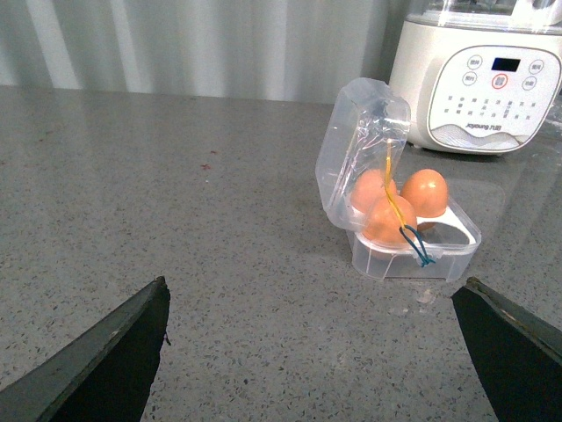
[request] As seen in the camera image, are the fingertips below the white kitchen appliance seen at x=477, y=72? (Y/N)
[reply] Y.
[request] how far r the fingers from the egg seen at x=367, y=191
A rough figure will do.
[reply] Around 15 centimetres.
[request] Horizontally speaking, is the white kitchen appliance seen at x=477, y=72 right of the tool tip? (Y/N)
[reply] Y.
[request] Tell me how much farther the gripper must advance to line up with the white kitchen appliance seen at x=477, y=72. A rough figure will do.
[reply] Around 38 centimetres.
